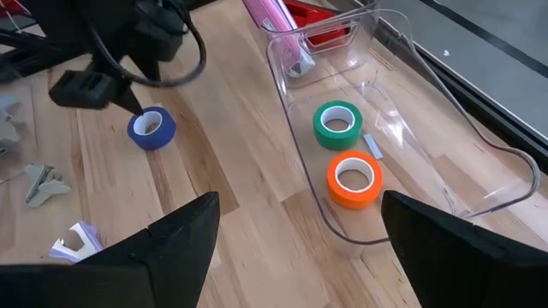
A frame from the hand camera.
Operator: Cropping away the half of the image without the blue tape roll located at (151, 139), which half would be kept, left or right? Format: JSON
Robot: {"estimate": "left"}
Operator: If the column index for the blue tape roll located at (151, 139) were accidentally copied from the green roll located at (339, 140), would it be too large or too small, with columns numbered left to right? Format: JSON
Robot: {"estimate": "too large"}
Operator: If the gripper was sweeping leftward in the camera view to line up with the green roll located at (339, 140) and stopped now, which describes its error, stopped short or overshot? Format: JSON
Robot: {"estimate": "overshot"}
